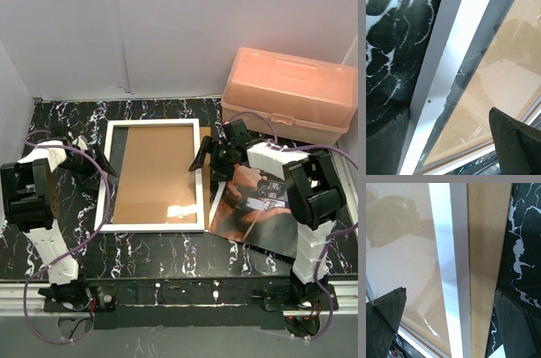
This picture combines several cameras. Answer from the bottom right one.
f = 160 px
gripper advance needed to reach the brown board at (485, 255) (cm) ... 1.8
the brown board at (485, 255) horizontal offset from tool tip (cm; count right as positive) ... +3.3
